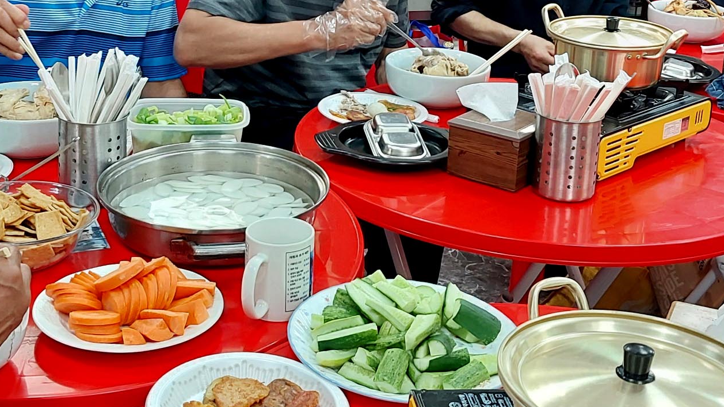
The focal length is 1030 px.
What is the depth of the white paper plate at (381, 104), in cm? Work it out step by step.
Edge pixels: (317, 106), (424, 106)
Real size ≈ 25.6 cm
Apparent size = 424 - 317 = 107 px
Depth = focal length · real size / apparent size = 1030 · 25.6 / 107 = 246.4 cm
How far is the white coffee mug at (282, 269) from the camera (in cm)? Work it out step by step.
Edge pixels: (277, 218), (277, 321)
Real size ≈ 15.2 cm
Apparent size = 321 - 218 = 103 px
Depth = focal length · real size / apparent size = 1030 · 15.2 / 103 = 152.0 cm
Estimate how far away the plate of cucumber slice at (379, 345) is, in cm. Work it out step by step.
Edge pixels: (287, 325), (497, 358)
Real size ≈ 29.2 cm
Apparent size = √((497 - 287)² + (358 - 325)²) = 213 px
Depth = focal length · real size / apparent size = 1030 · 29.2 / 213 = 141.2 cm
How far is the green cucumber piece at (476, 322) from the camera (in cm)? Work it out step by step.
Edge pixels: (455, 313), (498, 335)
Real size ≈ 6.9 cm
Apparent size = √((498 - 455)² + (335 - 313)²) = 48 px
Depth = focal length · real size / apparent size = 1030 · 6.9 / 48 = 148.1 cm
